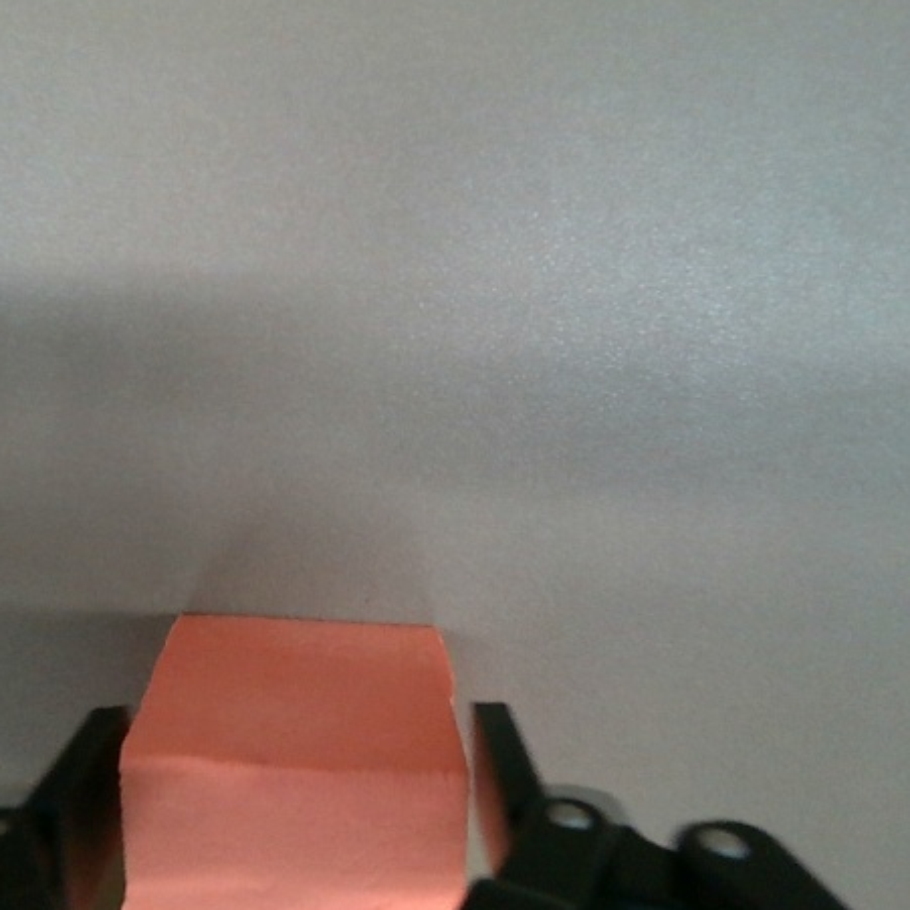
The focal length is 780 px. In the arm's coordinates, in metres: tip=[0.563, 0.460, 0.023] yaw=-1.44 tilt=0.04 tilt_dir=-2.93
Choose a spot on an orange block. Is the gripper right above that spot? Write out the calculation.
Orange block: pixel (295, 773)
Where the gripper would land: (300, 733)
Error right in the picture: about 0.001 m
Error up in the picture: about 0.010 m (as if seen from straight overhead; perspective puts the point's pixel below the landing spot)
Picture right, in the arm's axes = (cos(yaw), sin(yaw)) = (cos(-1.44), sin(-1.44)) = (0.130, -0.991)
Picture up, in the arm's axes = (-sin(yaw), cos(yaw)) = (0.991, 0.130)
Move = error right * picture right + error up * picture up = 0.001 * (0.130, -0.991) + 0.010 * (0.991, 0.130) = (0.010, 0.000) m
Goal = tip + move = (0.563, 0.460) + (0.010, 0.000) = (0.573, 0.460) m
Distance to move = sqrt(0.010^2 + 0.000^2) = 0.010 m
Lined up (within 0.02 m)? 0.010 < 0.02, so yes
